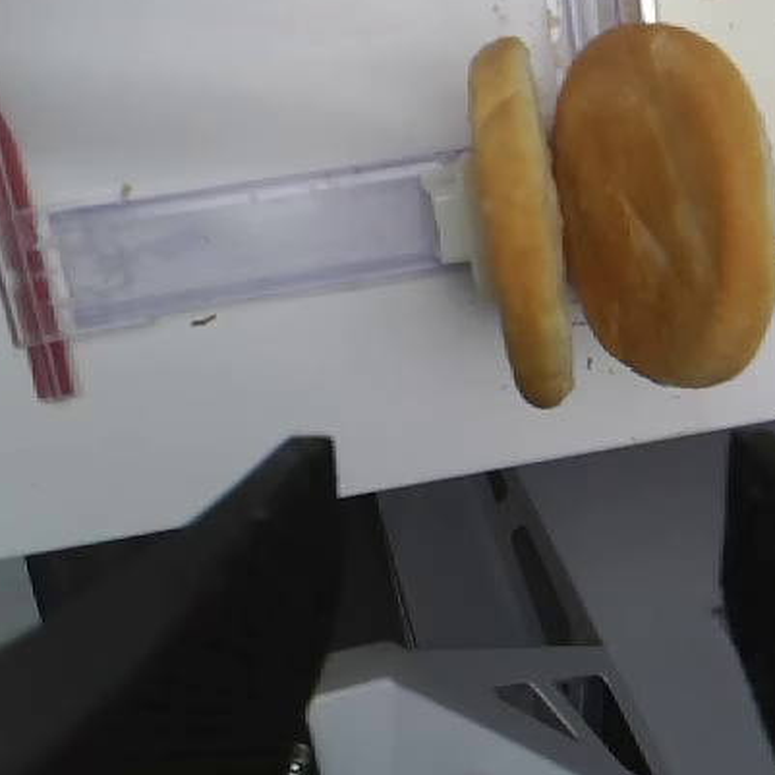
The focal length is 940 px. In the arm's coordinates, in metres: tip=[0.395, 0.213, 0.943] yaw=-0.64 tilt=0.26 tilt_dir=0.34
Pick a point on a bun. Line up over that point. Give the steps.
Bun: at (665, 178)
Spot straight below the gripper: (442, 286)
Error right in the picture ≈ 0.047 m
Error up in the picture ≈ 0.036 m
Picture right, in the arm's axes = (cos(yaw), sin(yaw)) = (cos(-0.64), sin(-0.64)) = (0.802, -0.597)
Picture up, in the arm's axes = (-sin(yaw), cos(yaw)) = (0.597, 0.802)
Move = error right × picture right + error up × picture up = 0.047 × (0.802, -0.597) + 0.036 × (0.597, 0.802) = (0.059, 0.001) m
New position = tip + move = (0.395, 0.213) + (0.059, 0.001) = (0.454, 0.214) m
Length of the move = √(0.059² + 0.001²) = 0.059 m
Lined up already (within 0.02 m)? 0.059 ≥ 0.02, so no
